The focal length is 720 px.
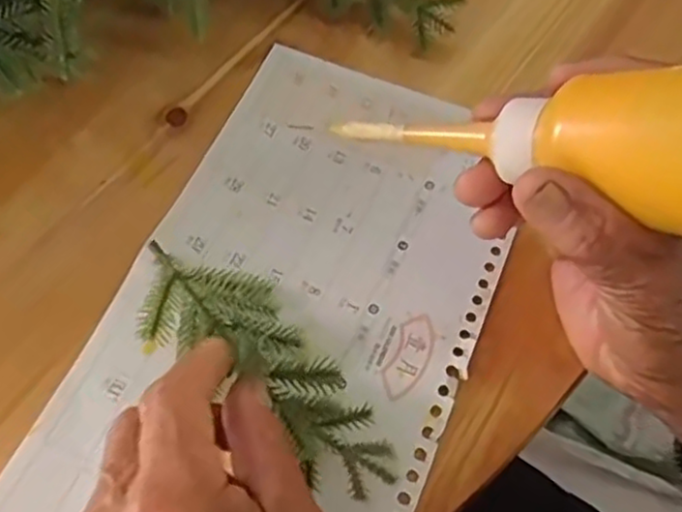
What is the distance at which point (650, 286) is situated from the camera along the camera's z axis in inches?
8.86

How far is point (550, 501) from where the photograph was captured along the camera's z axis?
49.5 centimetres

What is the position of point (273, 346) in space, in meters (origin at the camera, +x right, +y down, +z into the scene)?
(-0.026, 0.034, 0.274)

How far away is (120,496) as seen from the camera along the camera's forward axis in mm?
194

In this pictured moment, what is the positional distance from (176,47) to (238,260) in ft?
0.38

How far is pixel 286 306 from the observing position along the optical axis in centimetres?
29.1

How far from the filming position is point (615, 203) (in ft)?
0.71

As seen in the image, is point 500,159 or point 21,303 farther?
point 21,303

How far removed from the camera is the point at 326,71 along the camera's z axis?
0.35 meters

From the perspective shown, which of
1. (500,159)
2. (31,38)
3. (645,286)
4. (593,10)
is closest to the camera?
(645,286)

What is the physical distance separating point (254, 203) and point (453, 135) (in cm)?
9.6

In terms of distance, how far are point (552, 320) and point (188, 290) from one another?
0.479 ft

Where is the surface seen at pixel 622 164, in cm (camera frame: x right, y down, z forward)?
(8.2, -2.7, 20.9)

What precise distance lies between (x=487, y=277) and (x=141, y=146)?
16.4 cm

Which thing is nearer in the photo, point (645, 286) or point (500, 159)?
point (645, 286)

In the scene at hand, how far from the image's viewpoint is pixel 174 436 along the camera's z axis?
0.20m

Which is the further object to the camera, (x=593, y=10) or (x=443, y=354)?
(x=593, y=10)

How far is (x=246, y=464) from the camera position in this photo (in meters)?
0.22

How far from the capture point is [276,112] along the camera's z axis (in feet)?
1.10

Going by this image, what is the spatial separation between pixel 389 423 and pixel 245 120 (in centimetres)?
15.3

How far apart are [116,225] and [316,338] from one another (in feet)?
0.34

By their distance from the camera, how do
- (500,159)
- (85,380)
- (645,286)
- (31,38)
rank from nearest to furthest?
(645,286), (500,159), (85,380), (31,38)

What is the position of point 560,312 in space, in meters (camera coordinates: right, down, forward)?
(0.088, 0.023, 0.287)
